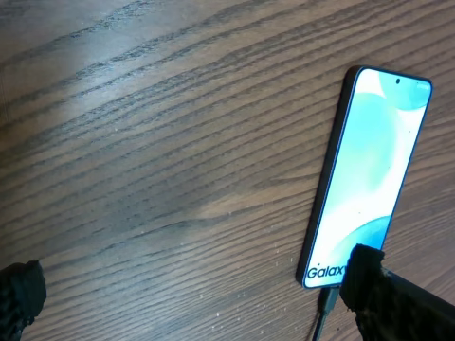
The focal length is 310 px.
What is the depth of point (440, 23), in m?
0.21
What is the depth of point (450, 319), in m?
0.07
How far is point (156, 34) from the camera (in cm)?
14.4
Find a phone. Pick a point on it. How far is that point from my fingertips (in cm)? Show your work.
Where the fingertips would meet: at (179, 280), depth ≈ 9.5 cm
Phone: at (385, 98), depth ≈ 19.8 cm
Ahead = object depth - fingertip depth = 19.8 - 9.5 = 10.3 cm
Right of the fingertips ≈ 13.3 cm
Down from the fingertips ≈ -8.1 cm
Total distance = √(ahead² + right² + down²) = √(10.3² + 13.3² + (-8.1)²) = 18.7 cm
